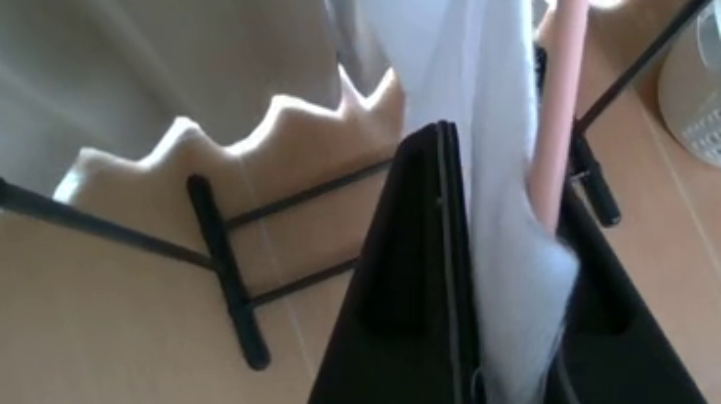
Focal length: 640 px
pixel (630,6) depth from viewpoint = 137 cm.
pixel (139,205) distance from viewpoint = 137 cm.
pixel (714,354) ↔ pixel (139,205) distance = 121 cm.
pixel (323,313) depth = 129 cm.
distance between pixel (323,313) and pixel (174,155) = 46 cm.
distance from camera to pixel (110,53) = 96 cm.
